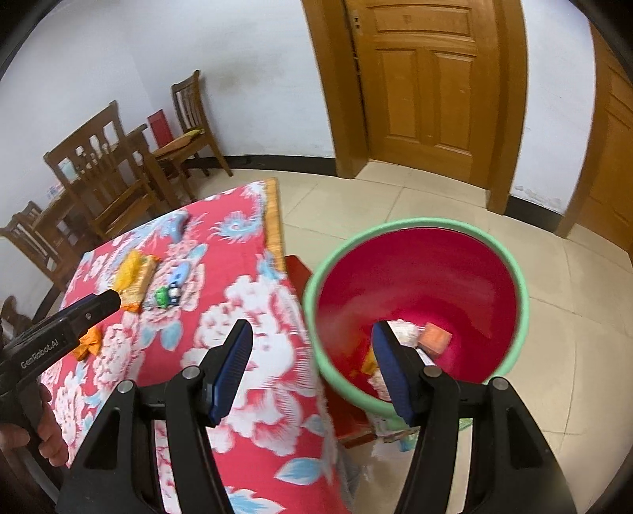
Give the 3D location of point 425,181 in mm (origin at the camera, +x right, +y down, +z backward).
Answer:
(641, -468, -1249)

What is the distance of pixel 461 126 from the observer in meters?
0.967

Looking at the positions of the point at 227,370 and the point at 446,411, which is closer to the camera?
the point at 446,411

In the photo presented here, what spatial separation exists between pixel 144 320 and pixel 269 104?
145.2 cm

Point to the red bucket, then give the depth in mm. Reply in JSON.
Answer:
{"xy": [518, 292], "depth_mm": 180}

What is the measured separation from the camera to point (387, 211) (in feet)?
3.736

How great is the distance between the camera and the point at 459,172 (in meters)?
1.162

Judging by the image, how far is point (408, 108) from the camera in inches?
42.84

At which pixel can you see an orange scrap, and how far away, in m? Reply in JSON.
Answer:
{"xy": [435, 338], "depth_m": 0.379}

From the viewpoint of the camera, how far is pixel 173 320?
0.244 meters

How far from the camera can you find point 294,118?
4.159 feet

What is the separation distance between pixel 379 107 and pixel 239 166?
3.919 ft

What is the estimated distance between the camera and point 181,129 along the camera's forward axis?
1730 millimetres

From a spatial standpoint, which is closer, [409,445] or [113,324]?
[113,324]

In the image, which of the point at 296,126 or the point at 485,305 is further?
the point at 296,126

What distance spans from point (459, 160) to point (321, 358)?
138.7 cm

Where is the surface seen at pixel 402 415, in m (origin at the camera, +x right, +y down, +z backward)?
(0.030, 0.053, -0.067)

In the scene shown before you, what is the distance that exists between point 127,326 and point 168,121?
2418mm

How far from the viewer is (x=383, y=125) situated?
1.257m
